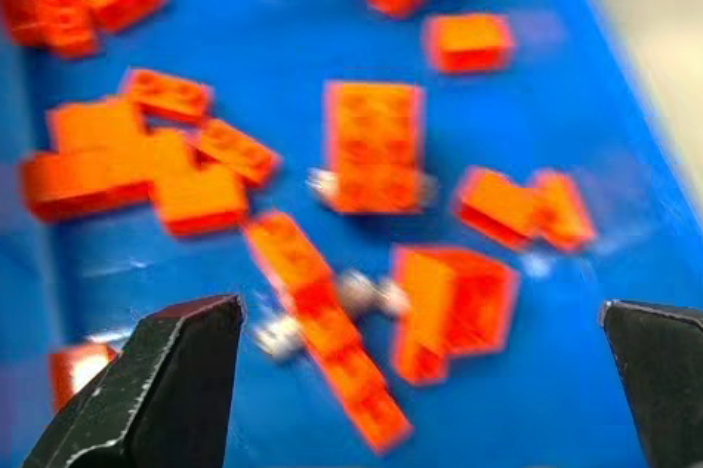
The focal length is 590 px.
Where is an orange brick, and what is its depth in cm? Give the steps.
Location: (162, 95)
Endpoints: (123, 85), (209, 108)
Apparent size = √((209 - 123)² + (108 - 85)²) = 89 px
Actual size ≈ 3.4 cm
Depth = focal length · actual size / apparent size = 590 · 3.4 / 89 = 22.5 cm
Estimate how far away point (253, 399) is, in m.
0.194
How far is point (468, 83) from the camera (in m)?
0.246
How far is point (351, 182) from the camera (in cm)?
19.3
